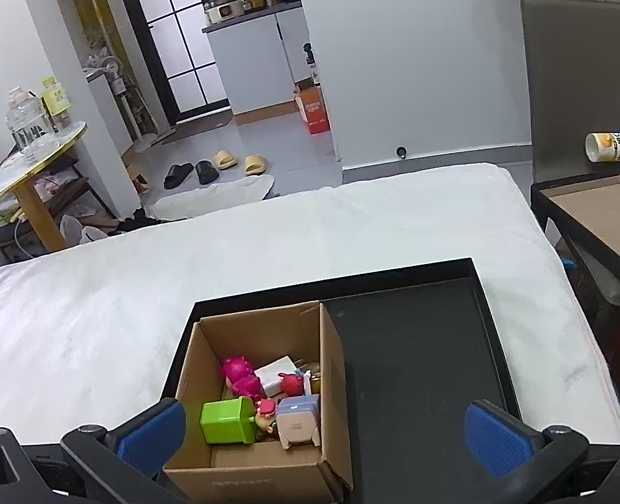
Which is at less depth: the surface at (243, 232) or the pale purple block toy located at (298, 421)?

the pale purple block toy located at (298, 421)

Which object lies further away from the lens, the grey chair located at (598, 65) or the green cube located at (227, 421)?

the grey chair

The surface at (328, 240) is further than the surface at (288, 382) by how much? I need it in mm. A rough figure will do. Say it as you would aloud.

two hundred eighty-five millimetres

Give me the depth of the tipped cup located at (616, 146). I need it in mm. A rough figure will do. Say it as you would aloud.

seven hundred thirty-one millimetres

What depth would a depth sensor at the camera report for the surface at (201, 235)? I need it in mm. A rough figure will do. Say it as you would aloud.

nine hundred twelve millimetres

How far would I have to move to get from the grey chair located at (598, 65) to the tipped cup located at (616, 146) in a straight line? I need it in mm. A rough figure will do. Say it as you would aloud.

one hundred ninety-two millimetres

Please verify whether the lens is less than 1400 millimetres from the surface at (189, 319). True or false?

true

